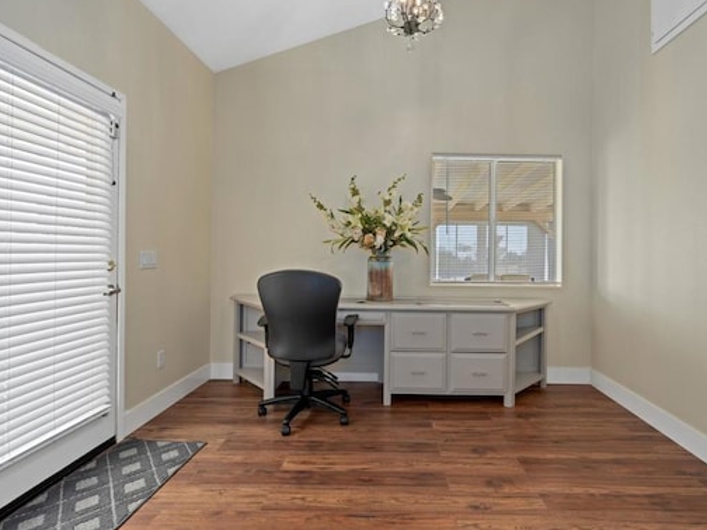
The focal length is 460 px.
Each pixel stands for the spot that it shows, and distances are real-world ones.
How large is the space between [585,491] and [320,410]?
1.86m

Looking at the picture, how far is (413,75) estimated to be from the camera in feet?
13.4

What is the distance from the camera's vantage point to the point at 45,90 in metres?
2.29

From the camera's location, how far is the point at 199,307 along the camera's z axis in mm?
4059

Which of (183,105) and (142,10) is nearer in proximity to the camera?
(142,10)

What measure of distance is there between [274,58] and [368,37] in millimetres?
867

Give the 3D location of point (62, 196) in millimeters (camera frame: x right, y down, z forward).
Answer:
(-1435, -340, 2403)

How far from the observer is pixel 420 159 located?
4.10 meters

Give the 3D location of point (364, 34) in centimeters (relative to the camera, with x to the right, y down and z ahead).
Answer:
(10, -208, 411)

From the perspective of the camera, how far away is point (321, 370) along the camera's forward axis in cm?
381

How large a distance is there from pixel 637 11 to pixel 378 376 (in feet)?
11.6

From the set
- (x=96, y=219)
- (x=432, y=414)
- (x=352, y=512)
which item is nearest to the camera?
(x=352, y=512)

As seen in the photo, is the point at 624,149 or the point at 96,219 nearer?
the point at 96,219

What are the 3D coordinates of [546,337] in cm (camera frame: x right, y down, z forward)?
(167, 62, 385)

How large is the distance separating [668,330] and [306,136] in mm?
3220

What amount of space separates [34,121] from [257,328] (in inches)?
96.9

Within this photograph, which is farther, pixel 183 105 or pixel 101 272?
pixel 183 105

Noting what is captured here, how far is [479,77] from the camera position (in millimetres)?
4035

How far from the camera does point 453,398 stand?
3676 millimetres

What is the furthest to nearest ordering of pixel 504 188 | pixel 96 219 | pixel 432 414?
pixel 504 188, pixel 432 414, pixel 96 219

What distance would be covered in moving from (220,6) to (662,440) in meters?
4.14

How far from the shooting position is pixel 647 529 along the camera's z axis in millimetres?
1870

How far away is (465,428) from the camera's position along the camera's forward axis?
3.04 metres
